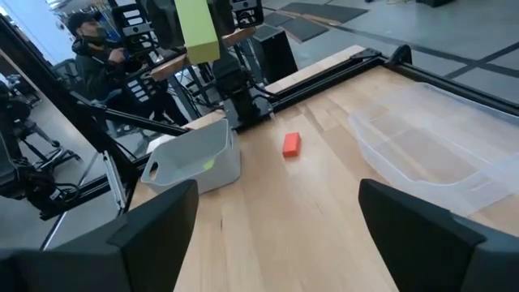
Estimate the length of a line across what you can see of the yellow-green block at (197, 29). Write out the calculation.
Real size ~ 2.9 cm
Edges: (183, 33), (213, 26)
Size in the image = sqrt((213 - 183)**2 + (33 - 26)**2) = 31 px
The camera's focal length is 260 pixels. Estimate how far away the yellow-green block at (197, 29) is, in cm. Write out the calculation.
Depth = focal length * real size / size in the image = 260 * 2.9 / 31 = 24.3 cm
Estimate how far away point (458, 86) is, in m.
0.482
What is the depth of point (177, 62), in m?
1.782
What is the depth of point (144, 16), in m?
0.327
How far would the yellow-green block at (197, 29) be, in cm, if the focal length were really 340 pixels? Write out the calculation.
Depth = focal length * real size / size in the image = 340 * 2.9 / 31 = 31.8 cm
